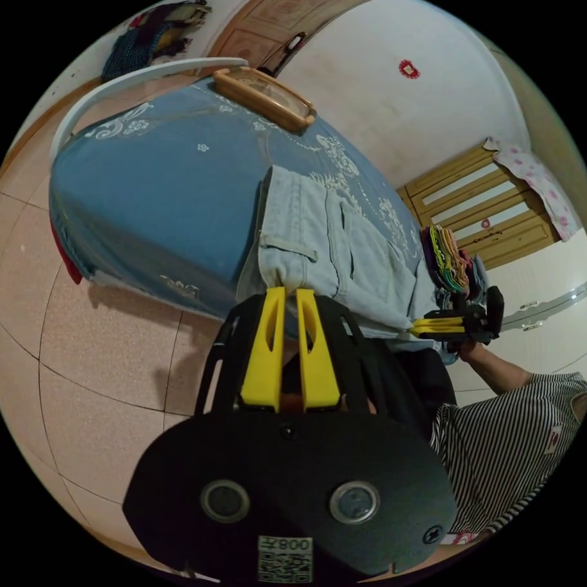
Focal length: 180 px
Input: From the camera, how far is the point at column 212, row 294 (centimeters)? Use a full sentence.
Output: The estimated depth of the point at column 212, row 294 from the camera is 37 centimeters.
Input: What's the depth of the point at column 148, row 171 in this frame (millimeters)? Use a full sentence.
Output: The range from the camera to the point at column 148, row 171 is 209 millimeters.
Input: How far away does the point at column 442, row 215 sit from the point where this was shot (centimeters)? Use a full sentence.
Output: Measured from the camera, the point at column 442, row 215 is 202 centimeters away.
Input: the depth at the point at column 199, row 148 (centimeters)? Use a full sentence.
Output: Relative to the camera, the point at column 199, row 148 sits at a depth of 28 centimeters.
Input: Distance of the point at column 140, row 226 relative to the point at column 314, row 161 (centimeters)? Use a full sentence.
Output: The 3D distance between the point at column 314, row 161 and the point at column 140, row 226 comes to 58 centimeters.
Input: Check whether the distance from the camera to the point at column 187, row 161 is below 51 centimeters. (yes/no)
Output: yes
